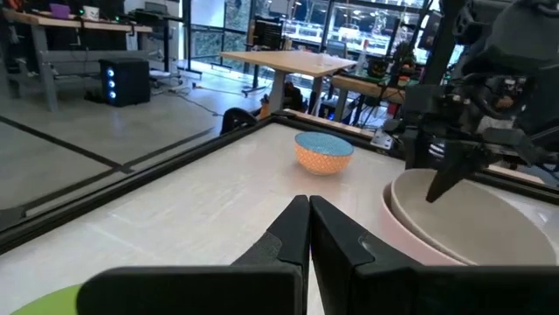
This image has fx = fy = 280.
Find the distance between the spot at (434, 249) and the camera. ~0.27 metres
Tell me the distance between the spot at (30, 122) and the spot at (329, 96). ~2.55 metres
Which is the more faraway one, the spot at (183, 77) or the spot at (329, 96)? the spot at (183, 77)
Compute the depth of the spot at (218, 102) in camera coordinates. ~3.53 metres
